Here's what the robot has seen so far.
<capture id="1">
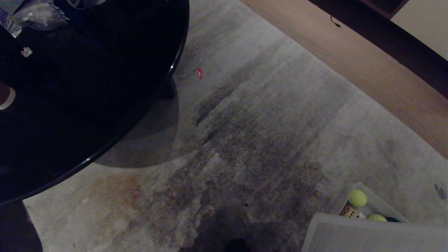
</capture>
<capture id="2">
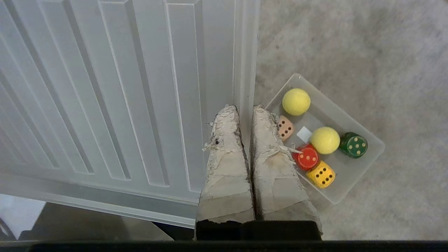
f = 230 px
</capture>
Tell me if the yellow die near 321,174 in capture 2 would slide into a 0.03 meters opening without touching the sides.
no
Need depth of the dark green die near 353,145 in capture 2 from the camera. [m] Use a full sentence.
The distance from the camera to the dark green die near 353,145 in capture 2 comes out to 0.512 meters.
